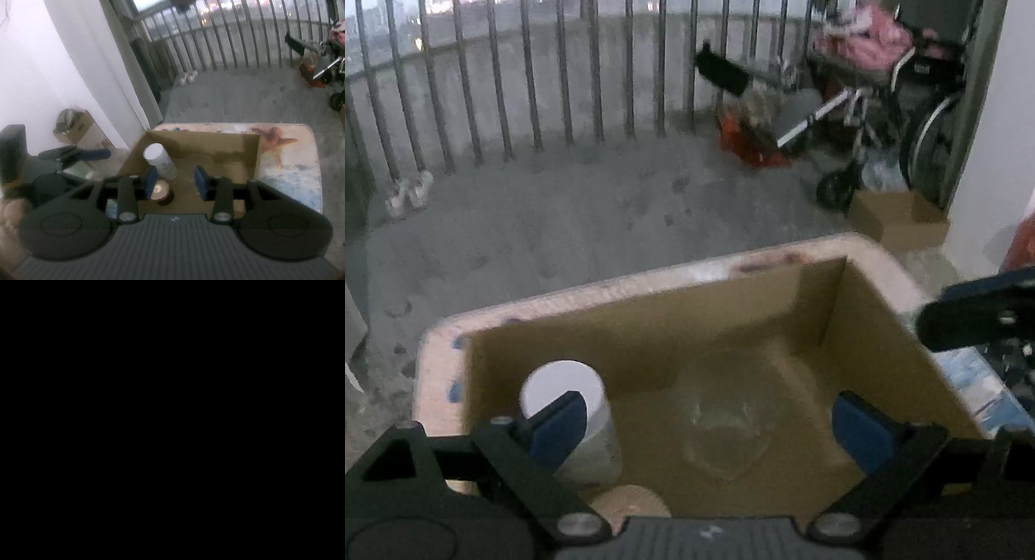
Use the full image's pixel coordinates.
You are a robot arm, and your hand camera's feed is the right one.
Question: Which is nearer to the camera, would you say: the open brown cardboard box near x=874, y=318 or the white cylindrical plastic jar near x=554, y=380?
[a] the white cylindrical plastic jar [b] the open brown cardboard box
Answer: a

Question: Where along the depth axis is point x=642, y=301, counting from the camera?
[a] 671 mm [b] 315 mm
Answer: b

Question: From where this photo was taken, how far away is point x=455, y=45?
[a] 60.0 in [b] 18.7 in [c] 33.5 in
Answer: a

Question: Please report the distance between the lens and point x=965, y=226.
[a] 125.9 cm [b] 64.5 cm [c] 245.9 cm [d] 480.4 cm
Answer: a

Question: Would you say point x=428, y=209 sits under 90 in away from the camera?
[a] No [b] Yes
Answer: b

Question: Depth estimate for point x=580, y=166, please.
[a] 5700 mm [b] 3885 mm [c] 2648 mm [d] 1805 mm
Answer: d

